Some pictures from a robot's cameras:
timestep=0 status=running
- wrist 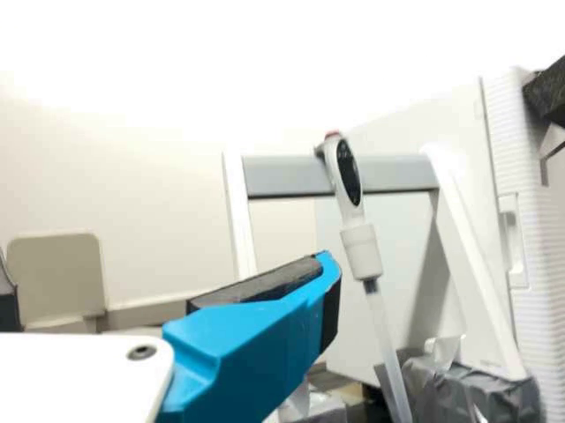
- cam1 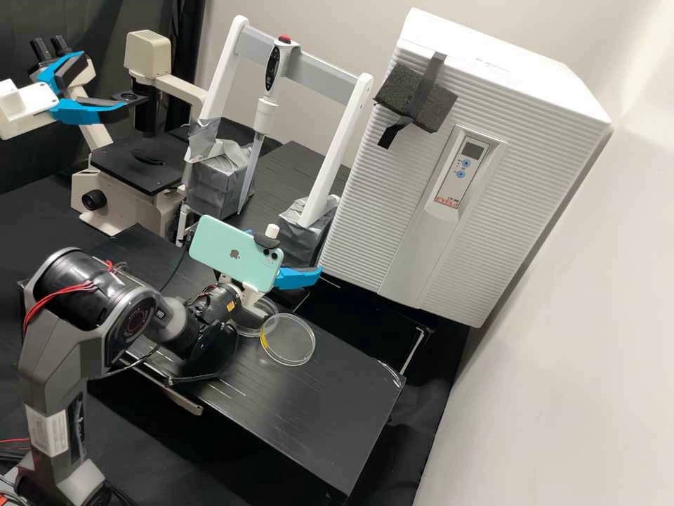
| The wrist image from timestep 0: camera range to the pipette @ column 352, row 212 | 17 inches |
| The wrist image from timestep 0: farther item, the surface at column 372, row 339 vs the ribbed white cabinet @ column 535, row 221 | The surface at column 372, row 339 |
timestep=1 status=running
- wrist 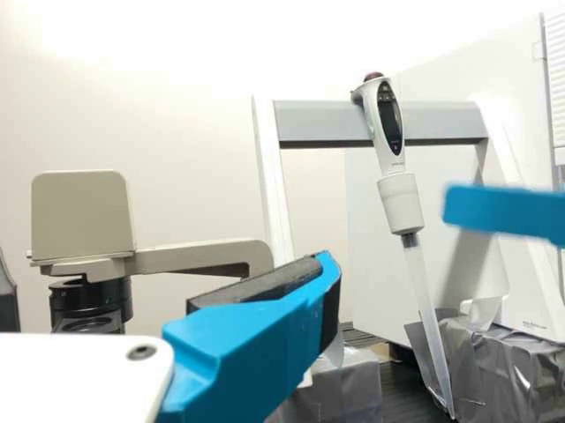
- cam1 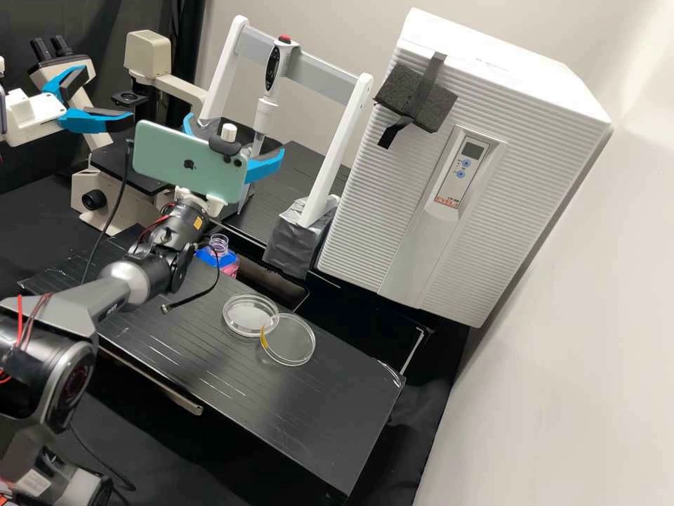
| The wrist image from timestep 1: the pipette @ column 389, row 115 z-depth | 16 inches |
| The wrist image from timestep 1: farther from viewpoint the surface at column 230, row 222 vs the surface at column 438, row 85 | The surface at column 230, row 222 |
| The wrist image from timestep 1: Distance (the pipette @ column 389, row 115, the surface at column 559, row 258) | 10 inches |
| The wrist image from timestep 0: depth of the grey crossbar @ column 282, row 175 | 18 inches |
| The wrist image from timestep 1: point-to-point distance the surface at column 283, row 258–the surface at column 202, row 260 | 3 inches |
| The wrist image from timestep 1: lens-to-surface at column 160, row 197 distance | 40 inches |
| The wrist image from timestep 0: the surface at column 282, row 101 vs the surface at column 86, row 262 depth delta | 34 inches |
